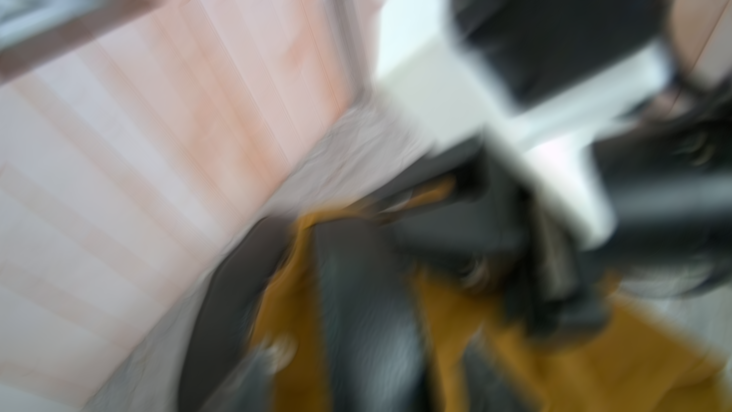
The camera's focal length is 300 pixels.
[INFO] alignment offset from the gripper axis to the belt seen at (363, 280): Left: 0.1 cm, up: 1.1 cm
